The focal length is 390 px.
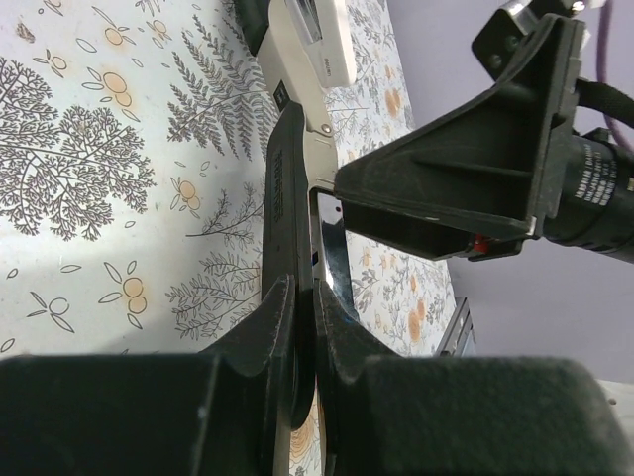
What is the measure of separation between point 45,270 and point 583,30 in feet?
0.789

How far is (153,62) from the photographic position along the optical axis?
0.660 feet

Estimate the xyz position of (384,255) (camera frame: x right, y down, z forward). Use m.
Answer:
(0.084, 0.015, 0.432)

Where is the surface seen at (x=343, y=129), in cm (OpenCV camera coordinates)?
(3.4, -11.3, 39.1)

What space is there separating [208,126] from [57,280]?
0.400 ft

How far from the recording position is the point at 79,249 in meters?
0.155

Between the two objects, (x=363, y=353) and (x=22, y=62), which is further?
(x=22, y=62)

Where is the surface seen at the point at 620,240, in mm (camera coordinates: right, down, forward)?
(161, -1, 199)

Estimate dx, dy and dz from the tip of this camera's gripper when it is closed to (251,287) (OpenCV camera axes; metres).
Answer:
(-0.034, 0.010, 0.088)

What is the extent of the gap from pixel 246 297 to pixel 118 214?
0.293 feet

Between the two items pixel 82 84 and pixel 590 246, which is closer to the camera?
pixel 82 84

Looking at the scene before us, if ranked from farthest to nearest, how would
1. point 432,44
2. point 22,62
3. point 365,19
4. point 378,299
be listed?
point 432,44 → point 365,19 → point 378,299 → point 22,62

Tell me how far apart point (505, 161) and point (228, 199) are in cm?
15.0

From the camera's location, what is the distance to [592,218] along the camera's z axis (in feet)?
0.634

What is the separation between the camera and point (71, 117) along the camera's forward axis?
161 millimetres

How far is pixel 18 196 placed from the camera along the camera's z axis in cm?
13.9

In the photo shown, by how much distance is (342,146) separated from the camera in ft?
1.262

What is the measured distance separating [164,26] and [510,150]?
191mm

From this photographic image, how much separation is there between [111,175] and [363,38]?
1.392 ft

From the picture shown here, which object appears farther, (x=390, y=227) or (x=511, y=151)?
(x=390, y=227)

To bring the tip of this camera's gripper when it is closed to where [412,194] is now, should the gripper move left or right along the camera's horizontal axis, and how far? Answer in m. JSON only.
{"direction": "right", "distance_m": 0.046}

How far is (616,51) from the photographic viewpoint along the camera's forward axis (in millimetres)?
536

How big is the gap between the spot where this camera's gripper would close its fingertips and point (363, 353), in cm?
7.2

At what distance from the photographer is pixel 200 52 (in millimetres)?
233

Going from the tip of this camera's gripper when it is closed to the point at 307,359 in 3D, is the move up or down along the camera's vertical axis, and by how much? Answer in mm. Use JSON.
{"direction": "down", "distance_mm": 21}

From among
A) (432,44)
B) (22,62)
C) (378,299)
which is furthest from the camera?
(432,44)

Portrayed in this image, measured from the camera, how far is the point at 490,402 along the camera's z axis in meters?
0.031
